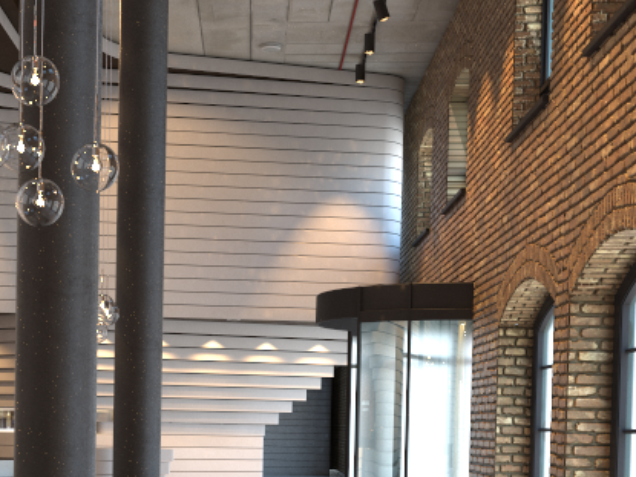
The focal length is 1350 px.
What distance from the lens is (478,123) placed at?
14758 mm

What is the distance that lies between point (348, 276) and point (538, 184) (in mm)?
7831

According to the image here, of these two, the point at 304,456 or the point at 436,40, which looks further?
the point at 304,456

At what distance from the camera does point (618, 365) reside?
10001 millimetres

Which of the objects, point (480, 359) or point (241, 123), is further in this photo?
point (241, 123)

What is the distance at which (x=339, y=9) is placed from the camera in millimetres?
16794

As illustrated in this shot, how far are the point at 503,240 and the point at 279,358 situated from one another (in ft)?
24.7

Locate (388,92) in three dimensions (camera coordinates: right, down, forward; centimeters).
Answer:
(93, -196, 1968)

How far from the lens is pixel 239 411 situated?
20.6 metres

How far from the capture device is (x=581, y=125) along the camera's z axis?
10.2 m

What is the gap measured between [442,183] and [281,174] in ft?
8.70

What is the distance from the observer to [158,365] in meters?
10.4

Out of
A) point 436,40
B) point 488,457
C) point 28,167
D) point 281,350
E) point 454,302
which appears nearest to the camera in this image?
point 28,167

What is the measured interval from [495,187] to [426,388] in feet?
7.47

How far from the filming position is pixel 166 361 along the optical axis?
19.3 meters

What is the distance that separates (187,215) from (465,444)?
5989mm

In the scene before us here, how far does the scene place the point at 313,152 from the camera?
19.3 m

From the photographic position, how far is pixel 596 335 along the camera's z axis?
33.4 feet

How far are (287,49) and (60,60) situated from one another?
12.5 metres

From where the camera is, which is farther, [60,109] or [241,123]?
[241,123]

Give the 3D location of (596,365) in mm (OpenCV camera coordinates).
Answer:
(2005, 937, 10144)

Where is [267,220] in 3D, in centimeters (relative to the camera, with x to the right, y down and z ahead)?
(-70, -25, 1899)

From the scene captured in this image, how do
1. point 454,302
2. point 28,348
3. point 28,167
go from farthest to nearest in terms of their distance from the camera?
point 454,302, point 28,348, point 28,167
